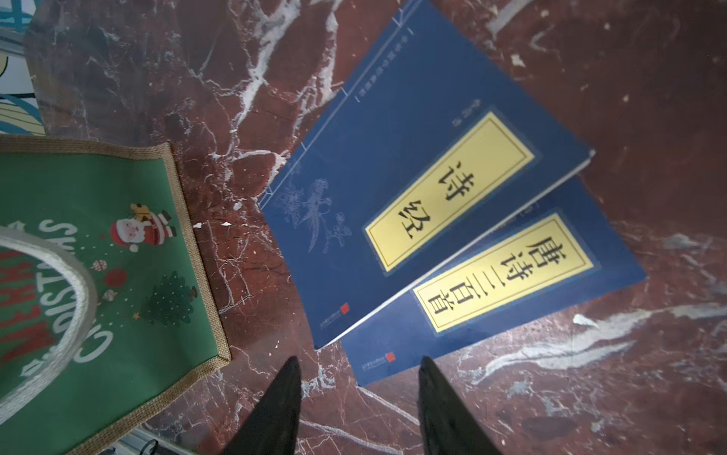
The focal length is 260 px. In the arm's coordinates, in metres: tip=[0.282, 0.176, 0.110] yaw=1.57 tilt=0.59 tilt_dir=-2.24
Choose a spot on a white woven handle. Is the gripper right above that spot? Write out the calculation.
White woven handle: at (56, 254)
Where the gripper would land: (420, 289)
Offset right in the image ≈ -0.227 m
Offset up in the image ≈ 0.020 m
Image right, in the arm's axes = (cos(yaw), sin(yaw)) = (cos(1.57), sin(1.57)) = (0.001, 1.000)
Image up, in the arm's axes = (-sin(yaw), cos(yaw)) = (-1.000, 0.001)
Move = offset right × image right + offset up × image up = -0.227 × (0.001, 1.000) + 0.020 × (-1.000, 0.001) = (-0.020, -0.227) m
Goal = tip + move = (0.282, 0.176) + (-0.020, -0.227) = (0.262, -0.051) m
Length of the move = √((-0.020)² + (-0.227)²) = 0.228 m
Lined up (within 0.02 m)? 0.228 ≥ 0.02, so no
